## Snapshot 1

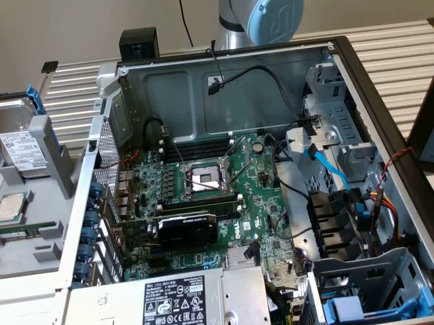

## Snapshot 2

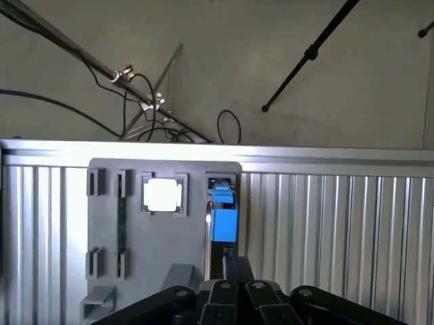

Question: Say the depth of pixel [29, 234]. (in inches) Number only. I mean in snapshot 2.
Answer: 14.7

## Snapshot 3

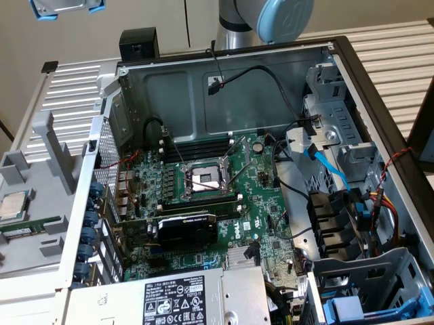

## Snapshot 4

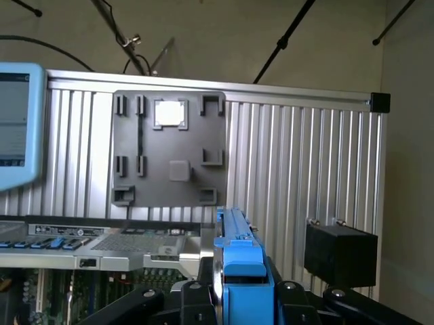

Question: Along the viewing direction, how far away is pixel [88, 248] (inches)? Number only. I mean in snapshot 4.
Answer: 13.9

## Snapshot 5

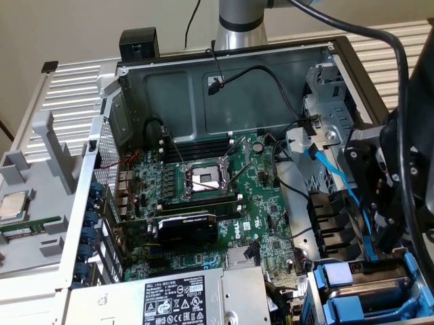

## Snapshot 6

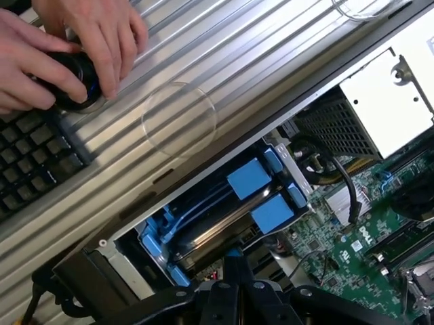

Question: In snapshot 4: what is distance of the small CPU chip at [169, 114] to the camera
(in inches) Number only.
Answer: 19.1

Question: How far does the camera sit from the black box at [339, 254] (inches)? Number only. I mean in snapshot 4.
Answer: 16.4

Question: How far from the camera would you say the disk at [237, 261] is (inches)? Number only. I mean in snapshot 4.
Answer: 4.1

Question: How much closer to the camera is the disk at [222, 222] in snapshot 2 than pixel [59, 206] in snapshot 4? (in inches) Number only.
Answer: 10.8

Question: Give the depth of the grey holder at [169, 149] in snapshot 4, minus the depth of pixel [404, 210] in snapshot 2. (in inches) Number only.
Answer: 5.0

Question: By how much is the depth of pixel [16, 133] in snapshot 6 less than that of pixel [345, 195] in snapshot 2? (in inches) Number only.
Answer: 2.7

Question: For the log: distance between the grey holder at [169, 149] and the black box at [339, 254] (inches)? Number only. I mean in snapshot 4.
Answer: 13.3

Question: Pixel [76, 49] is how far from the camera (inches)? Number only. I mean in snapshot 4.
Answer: 51.8

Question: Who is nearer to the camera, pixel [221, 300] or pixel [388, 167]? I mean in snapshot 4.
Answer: pixel [221, 300]

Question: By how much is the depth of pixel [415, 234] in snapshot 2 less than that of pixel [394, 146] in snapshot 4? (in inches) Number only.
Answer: 35.7

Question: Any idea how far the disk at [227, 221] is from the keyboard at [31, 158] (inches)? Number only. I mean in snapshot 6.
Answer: 9.8

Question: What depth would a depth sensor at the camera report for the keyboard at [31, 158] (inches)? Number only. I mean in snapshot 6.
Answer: 12.0

